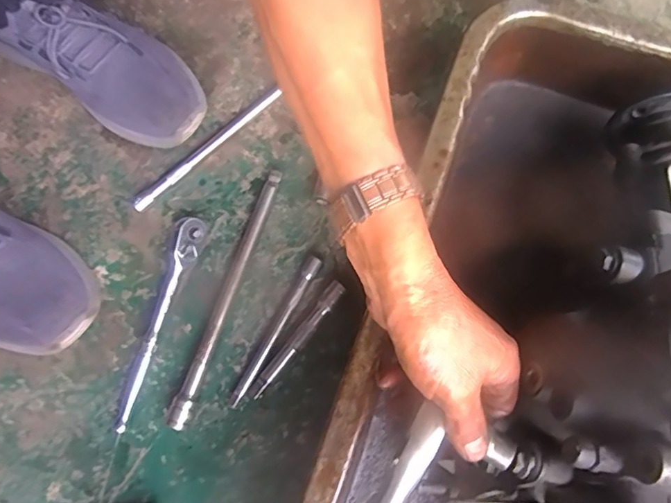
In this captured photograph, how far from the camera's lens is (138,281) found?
0.495 meters

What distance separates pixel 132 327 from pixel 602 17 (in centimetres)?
51.1

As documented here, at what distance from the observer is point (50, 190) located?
526 mm

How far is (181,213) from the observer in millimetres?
512

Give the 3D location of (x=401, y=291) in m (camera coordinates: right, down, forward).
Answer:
(0.034, 0.020, 0.249)

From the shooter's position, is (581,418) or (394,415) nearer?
(581,418)

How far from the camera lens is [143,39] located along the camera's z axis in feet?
1.682

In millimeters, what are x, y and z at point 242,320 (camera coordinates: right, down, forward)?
(-85, 65, 480)

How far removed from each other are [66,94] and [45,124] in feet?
0.124

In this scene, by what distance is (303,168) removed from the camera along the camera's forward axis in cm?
51.3

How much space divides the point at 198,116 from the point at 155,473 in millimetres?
334

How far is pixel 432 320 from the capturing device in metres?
0.245

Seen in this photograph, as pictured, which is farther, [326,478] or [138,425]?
[138,425]

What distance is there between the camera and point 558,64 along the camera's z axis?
46.5 cm

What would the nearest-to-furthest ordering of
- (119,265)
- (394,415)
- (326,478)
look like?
(326,478), (394,415), (119,265)

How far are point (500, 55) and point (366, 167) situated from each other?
0.324m

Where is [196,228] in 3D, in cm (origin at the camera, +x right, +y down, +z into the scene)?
(-12.8, -2.2, 48.0)

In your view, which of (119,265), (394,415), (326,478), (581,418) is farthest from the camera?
(119,265)

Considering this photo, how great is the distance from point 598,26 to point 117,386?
1.767 ft

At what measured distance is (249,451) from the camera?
0.449 m

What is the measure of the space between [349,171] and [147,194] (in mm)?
318

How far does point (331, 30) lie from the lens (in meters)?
0.250
